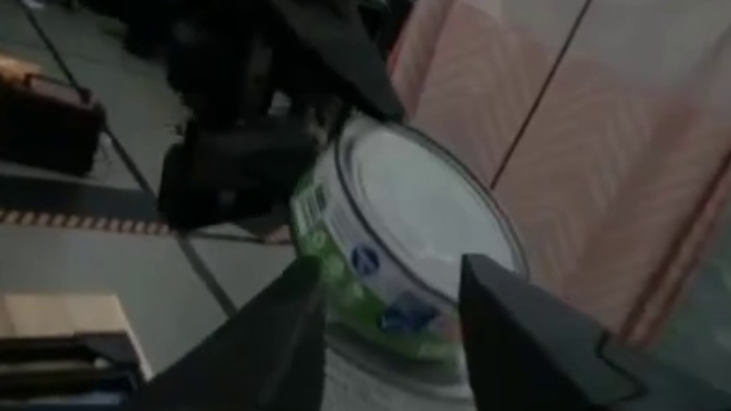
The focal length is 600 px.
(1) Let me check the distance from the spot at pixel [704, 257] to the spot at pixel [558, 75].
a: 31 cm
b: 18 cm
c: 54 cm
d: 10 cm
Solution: c
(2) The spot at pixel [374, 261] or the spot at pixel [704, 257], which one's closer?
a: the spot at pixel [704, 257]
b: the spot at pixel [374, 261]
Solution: b
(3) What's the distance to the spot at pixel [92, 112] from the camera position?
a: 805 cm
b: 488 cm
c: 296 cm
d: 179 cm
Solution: c
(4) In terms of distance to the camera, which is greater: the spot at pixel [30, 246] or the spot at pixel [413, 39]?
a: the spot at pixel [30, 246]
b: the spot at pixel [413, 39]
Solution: a
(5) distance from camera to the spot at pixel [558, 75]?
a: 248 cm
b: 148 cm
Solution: b
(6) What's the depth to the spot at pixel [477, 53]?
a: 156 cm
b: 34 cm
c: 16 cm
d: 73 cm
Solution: a
